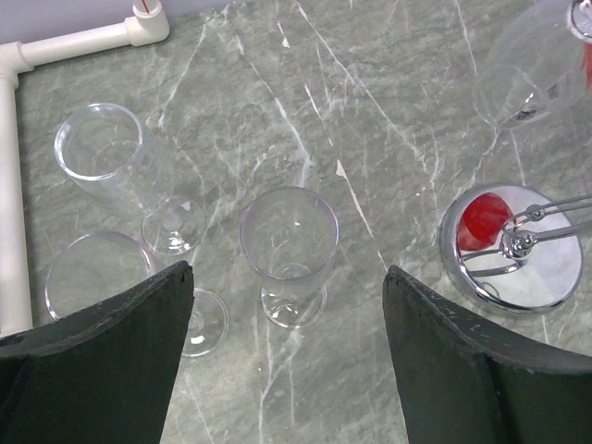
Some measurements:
[request] Which is closest to the camera between the point at (269, 191) and the point at (460, 389)?
[reply] point at (460, 389)
[request] What's the camera depth reading for the point at (453, 146)? In centimeters, please. Just the number.
[reply] 47
[request] Work out which of the point at (124, 424) and the point at (140, 38) is closer to the camera.
[reply] point at (124, 424)
[request] how far away is the point at (269, 177) from the camera in this shot
In centimeters, please. Just the number.
[reply] 46
[request] More than 7 cm between the camera and the point at (439, 417)? (yes/no)
[reply] yes
